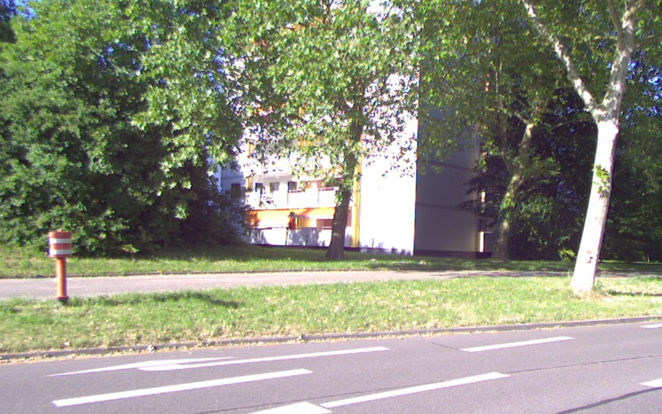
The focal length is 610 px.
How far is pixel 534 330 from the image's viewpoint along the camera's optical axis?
11.7 meters

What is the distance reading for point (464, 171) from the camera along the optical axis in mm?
42671

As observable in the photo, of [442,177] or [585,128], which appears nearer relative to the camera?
[585,128]

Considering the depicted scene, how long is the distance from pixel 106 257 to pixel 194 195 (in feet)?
17.0

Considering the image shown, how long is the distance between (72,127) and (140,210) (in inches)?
116

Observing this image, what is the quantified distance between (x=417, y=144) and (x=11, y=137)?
2600 centimetres

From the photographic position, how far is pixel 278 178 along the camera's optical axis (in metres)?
52.2

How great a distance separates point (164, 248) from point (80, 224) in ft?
9.27

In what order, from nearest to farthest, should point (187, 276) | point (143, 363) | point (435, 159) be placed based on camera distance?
1. point (143, 363)
2. point (187, 276)
3. point (435, 159)

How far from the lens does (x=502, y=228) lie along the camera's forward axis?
29.6 m

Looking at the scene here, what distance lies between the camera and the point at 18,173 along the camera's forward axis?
54.4ft

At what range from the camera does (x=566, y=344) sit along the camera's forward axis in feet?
32.8

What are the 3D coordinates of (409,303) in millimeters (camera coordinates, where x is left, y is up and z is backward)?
(-1686, -1975, -12873)

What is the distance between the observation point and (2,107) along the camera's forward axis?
691 inches

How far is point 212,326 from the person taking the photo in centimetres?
984

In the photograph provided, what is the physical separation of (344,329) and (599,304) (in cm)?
720

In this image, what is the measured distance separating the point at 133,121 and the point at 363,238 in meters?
27.5

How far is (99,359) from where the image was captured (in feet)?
26.9

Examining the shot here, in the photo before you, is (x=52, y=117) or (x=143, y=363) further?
(x=52, y=117)

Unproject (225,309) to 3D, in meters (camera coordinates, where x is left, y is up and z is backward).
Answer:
(1.89, -1.78, -11.12)

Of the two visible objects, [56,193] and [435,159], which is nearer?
[56,193]

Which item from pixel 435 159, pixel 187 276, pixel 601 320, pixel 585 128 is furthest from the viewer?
pixel 435 159

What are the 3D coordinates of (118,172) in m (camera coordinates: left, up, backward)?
(6.18, 0.96, -18.51)
